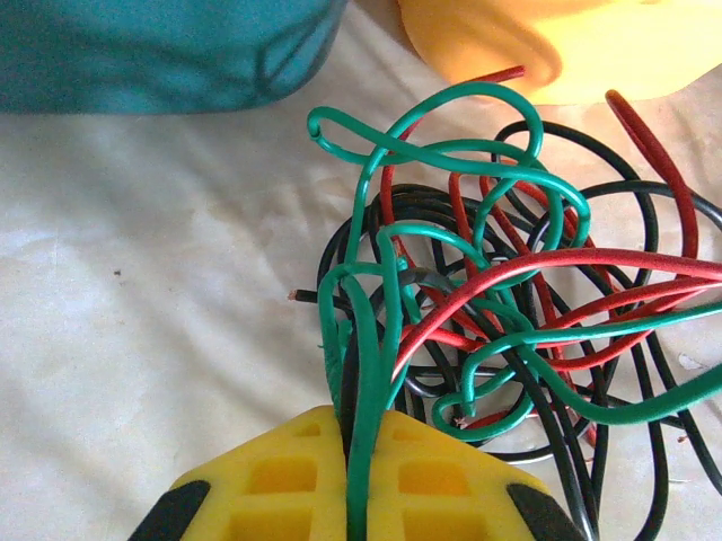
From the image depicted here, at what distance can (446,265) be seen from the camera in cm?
14.9

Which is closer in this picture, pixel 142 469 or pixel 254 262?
pixel 142 469

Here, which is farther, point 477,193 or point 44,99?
point 477,193

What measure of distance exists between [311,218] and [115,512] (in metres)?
0.098

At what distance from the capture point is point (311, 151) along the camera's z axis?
0.154 m

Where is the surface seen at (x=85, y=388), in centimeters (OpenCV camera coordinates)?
(-7.2, 3.0, 11.7)

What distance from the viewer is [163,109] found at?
0.474ft

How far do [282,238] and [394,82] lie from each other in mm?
79

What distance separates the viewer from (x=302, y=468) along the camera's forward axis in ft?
0.234

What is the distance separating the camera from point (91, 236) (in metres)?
0.130

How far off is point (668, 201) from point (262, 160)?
166mm

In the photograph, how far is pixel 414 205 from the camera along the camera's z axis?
146mm

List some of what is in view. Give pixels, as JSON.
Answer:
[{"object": "green cable", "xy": [451, 242]}]

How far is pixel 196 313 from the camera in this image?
0.425 feet

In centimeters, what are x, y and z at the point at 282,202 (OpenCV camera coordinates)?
(-2.3, -2.4, 14.6)

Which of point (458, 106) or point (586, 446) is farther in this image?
point (458, 106)

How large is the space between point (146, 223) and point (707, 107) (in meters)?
0.250

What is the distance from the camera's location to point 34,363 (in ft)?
0.382
